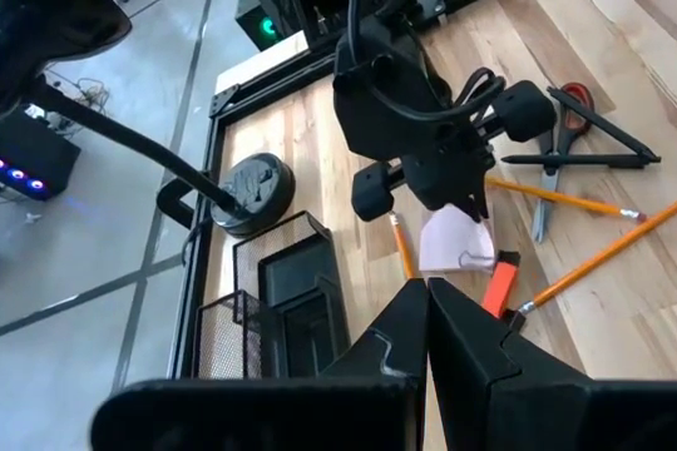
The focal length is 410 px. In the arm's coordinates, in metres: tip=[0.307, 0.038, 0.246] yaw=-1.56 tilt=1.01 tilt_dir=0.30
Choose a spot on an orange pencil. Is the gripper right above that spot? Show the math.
Orange pencil: at (403, 256)
Where the gripper would land: (554, 430)
Offset right in the picture ≈ -0.118 m
Offset up in the picture ≈ 0.175 m
Picture right, in the arm's axes = (cos(yaw), sin(yaw)) = (cos(-1.56), sin(-1.56)) = (0.011, -1.000)
Picture up, in the arm's axes = (-sin(yaw), cos(yaw)) = (1.000, 0.011)
Move = offset right × picture right + offset up × picture up = -0.118 × (0.011, -1.000) + 0.175 × (1.000, 0.011) = (0.174, 0.120) m
Target = tip + move = (0.307, 0.038) + (0.174, 0.120) = (0.481, 0.158) m
Length of the move = √(0.174² + 0.120²) = 0.211 m
Lined up (within 0.02 m)? 0.211 ≥ 0.02, so no
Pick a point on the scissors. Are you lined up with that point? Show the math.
Scissors: at (576, 125)
Where the gripper would land: (554, 430)
Offset right in the picture ≈ 0.084 m
Offset up in the picture ≈ 0.285 m
Picture right, in the arm's axes = (cos(yaw), sin(yaw)) = (cos(-1.56), sin(-1.56)) = (0.011, -1.000)
Picture up, in the arm's axes = (-sin(yaw), cos(yaw)) = (1.000, 0.011)
Move = offset right × picture right + offset up × picture up = 0.084 × (0.011, -1.000) + 0.285 × (1.000, 0.011) = (0.286, -0.081) m
Target = tip + move = (0.307, 0.038) + (0.286, -0.081) = (0.593, -0.043) m
Length of the move = √(0.286² + (-0.081)²) = 0.297 m
Lined up (within 0.02 m)? 0.297 ≥ 0.02, so no
